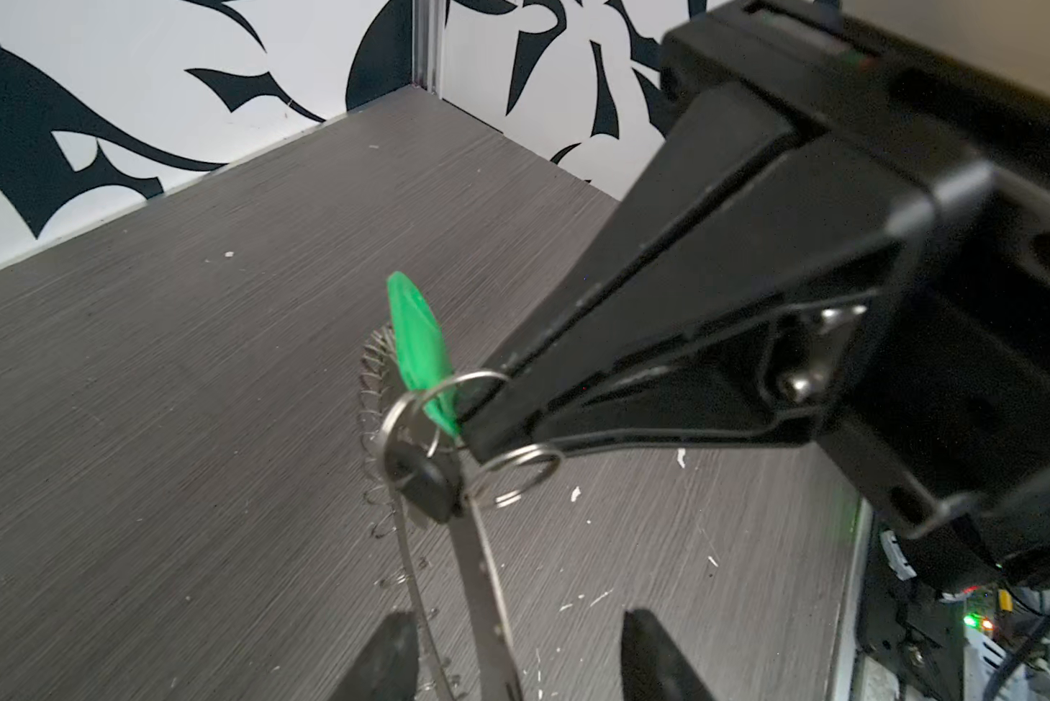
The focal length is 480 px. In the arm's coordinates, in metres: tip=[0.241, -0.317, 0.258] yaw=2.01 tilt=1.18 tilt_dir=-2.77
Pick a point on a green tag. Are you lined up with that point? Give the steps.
Green tag: at (423, 361)
Where the gripper would land if it went straight down: (502, 658)
Error right in the picture ≈ -0.022 m
Error up in the picture ≈ 0.042 m
Picture right, in the arm's axes = (cos(yaw), sin(yaw)) = (cos(2.01), sin(2.01)) = (-0.425, 0.905)
Picture up, in the arm's axes = (-sin(yaw), cos(yaw)) = (-0.905, -0.425)
Move = error right × picture right + error up × picture up = -0.022 × (-0.425, 0.905) + 0.042 × (-0.905, -0.425) = (-0.029, -0.038) m
Target = tip + move = (0.241, -0.317) + (-0.029, -0.038) = (0.212, -0.355) m
Distance to move = √((-0.029)² + (-0.038)²) = 0.048 m
Lined up (within 0.02 m)? 0.048 ≥ 0.02, so no
